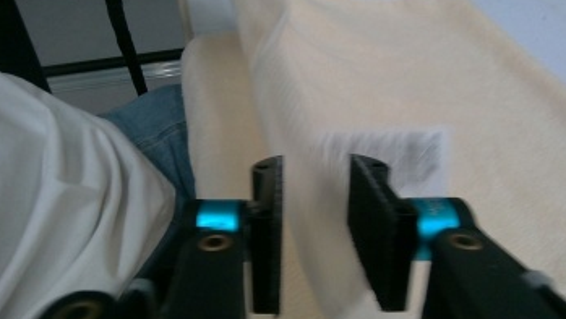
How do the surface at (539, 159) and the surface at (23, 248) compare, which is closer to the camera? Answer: The surface at (23, 248)
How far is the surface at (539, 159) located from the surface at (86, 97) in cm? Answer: Approx. 153.7 cm
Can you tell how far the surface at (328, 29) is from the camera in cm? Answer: Approx. 35.9 cm
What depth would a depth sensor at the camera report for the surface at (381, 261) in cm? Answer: Approx. 8.5 cm
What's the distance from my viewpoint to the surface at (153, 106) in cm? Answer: Approx. 44.0 cm
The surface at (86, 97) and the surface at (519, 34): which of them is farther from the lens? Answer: The surface at (86, 97)
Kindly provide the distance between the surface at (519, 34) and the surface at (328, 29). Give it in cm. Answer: Approx. 22.5 cm
